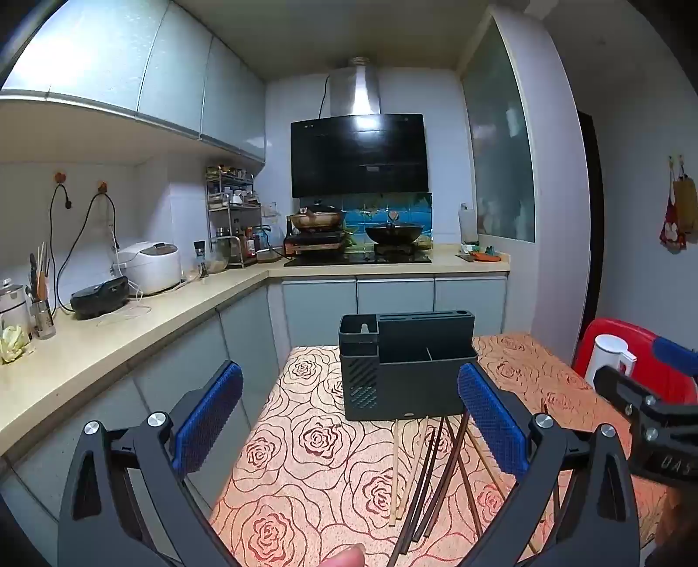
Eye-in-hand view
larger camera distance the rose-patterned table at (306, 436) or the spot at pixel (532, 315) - The spot at pixel (532, 315)
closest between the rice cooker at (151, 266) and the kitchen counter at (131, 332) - The kitchen counter
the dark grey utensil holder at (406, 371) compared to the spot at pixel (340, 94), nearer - The dark grey utensil holder at (406, 371)
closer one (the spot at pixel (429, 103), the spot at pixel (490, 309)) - The spot at pixel (490, 309)
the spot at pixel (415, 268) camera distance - 1.2 metres
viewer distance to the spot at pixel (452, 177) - 1.6 metres
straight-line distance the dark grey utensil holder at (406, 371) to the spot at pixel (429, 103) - 1.8 metres
